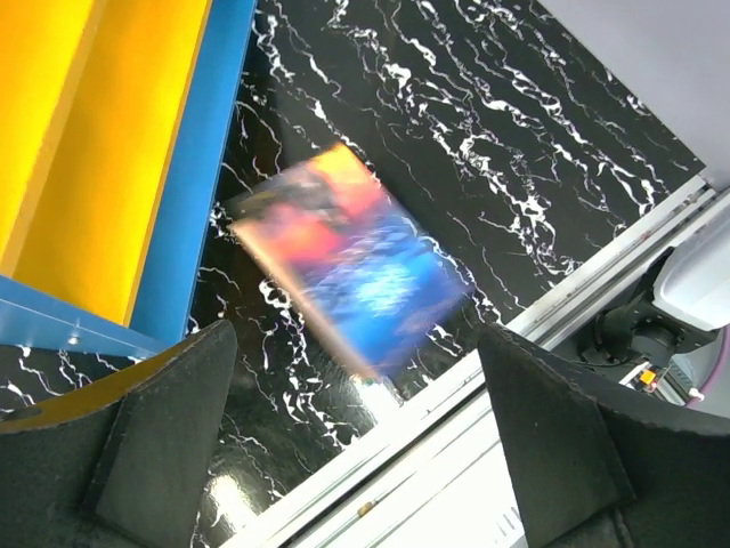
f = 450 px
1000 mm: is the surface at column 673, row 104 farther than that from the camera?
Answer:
no
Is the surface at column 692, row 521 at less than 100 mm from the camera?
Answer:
yes
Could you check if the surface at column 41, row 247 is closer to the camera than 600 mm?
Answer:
yes
